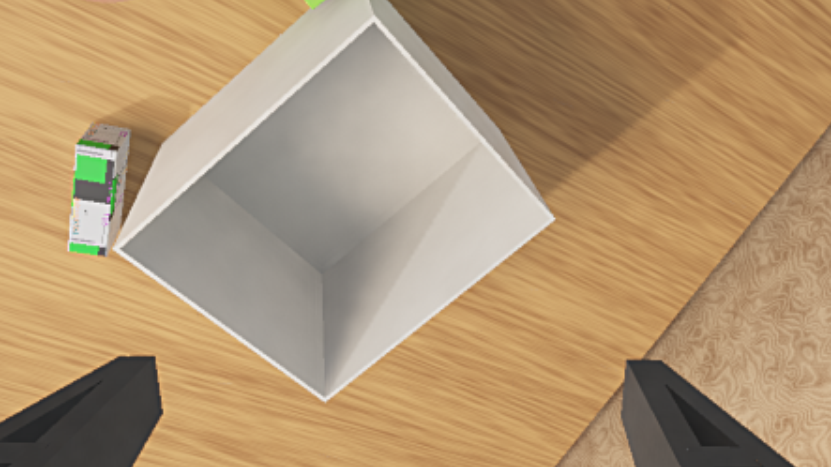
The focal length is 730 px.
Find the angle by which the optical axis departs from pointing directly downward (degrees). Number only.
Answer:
30
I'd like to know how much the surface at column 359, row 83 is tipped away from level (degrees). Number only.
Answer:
0
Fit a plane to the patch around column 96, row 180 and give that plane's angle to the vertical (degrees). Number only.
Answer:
90
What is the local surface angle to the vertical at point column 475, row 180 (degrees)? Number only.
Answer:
0
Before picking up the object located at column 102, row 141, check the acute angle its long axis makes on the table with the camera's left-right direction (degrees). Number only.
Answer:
75
